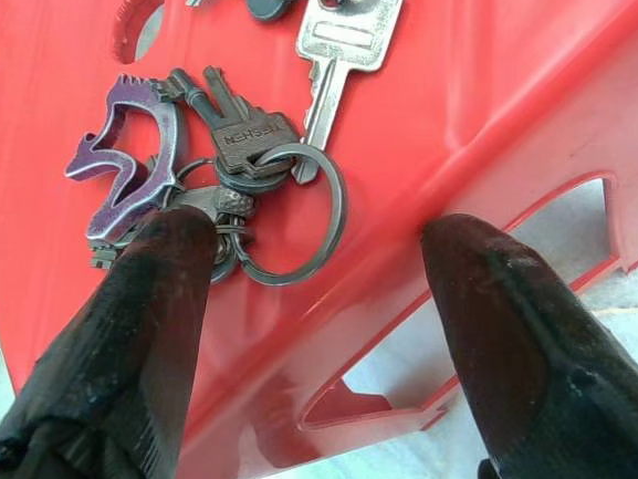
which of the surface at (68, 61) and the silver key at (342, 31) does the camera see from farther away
The surface at (68, 61).

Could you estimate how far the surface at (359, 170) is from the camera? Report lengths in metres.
0.106 m.

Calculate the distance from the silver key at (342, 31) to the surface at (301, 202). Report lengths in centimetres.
4.3 cm.

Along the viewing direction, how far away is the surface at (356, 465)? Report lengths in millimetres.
531 mm.

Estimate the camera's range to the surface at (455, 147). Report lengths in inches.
3.8 in.

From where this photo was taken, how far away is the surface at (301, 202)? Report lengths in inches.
4.5 in.

